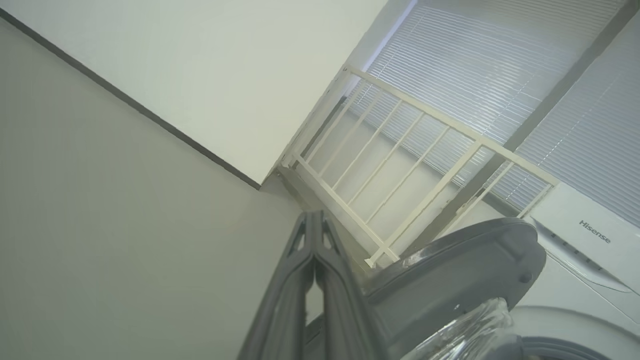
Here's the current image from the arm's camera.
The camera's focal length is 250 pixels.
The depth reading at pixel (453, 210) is 4.6 feet.
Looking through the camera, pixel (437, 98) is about 5.4 feet away.
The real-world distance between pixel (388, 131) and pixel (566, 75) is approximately 3.4 feet.
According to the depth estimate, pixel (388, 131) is 5.5 feet from the camera.
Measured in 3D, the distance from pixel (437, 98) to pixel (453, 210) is 2.5 feet.
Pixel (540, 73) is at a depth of 4.5 feet.
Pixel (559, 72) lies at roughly 4.3 feet from the camera.
